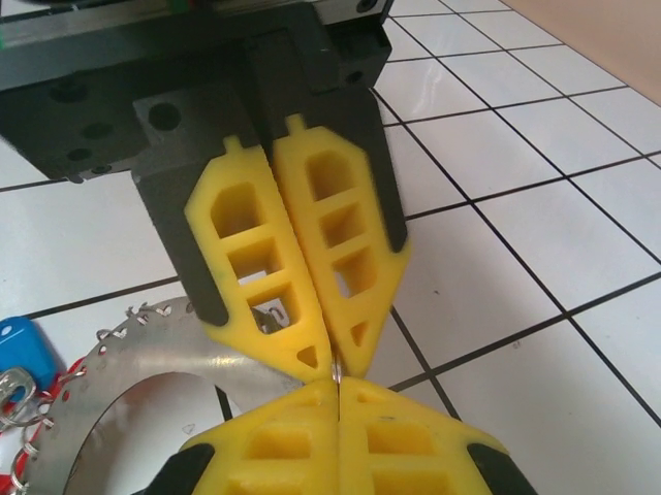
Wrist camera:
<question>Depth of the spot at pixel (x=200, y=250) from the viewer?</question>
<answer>~8.3 centimeters</answer>
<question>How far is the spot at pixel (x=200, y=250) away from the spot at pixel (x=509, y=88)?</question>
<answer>~42.5 centimeters</answer>
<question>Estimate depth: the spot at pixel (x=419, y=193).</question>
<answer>~29.5 centimeters</answer>
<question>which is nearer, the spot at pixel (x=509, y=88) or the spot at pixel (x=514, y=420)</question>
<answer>the spot at pixel (x=514, y=420)</answer>
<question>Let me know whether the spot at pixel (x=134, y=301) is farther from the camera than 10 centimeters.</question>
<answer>yes</answer>
